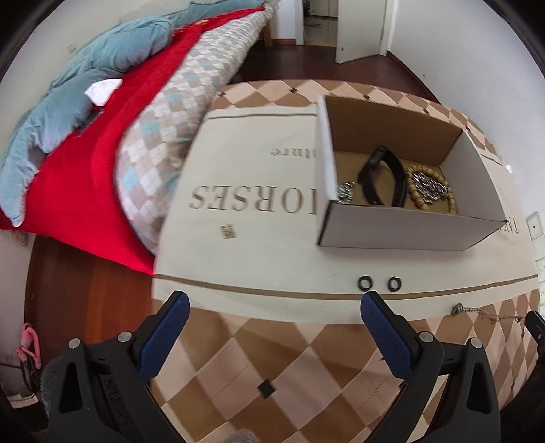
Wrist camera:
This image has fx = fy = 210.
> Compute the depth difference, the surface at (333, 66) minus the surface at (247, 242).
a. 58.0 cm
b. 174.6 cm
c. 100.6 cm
c
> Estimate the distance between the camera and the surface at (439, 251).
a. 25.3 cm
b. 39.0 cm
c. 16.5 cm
c
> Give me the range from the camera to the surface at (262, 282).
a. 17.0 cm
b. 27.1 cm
a
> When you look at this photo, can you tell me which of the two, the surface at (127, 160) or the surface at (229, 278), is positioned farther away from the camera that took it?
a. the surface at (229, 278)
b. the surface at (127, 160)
b
